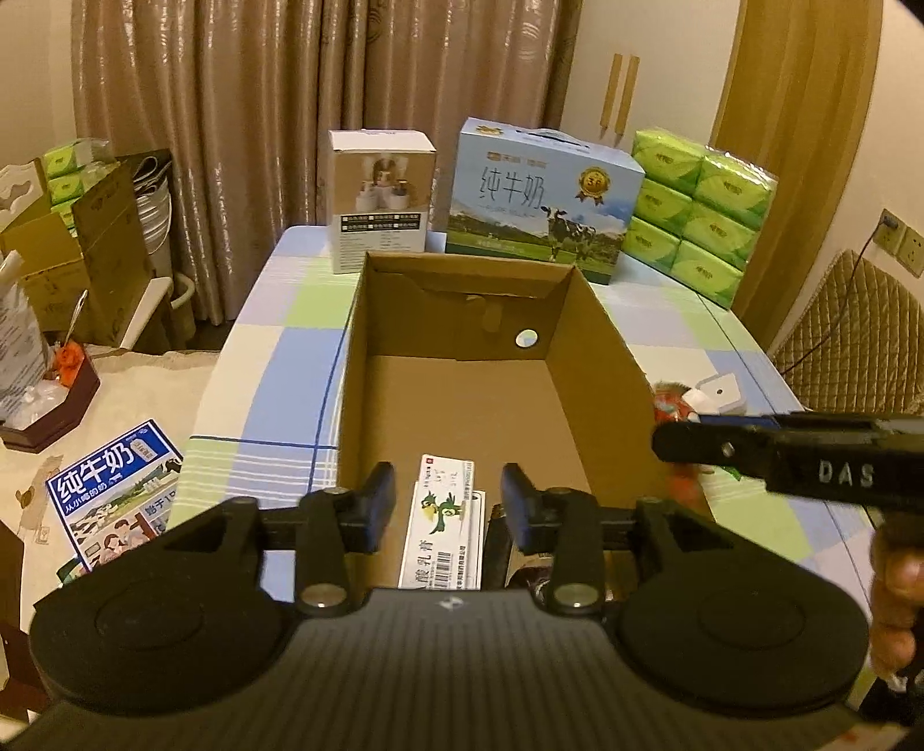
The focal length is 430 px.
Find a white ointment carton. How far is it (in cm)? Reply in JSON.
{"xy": [443, 532], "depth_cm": 26.6}
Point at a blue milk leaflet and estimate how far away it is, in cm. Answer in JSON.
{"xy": [116, 486], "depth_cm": 45.4}
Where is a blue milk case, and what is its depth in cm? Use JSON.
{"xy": [543, 197], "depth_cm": 58.1}
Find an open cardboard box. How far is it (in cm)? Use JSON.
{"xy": [601, 359], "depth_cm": 36.4}
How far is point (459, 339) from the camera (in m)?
0.463
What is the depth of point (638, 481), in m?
0.293
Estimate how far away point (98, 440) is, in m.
0.609
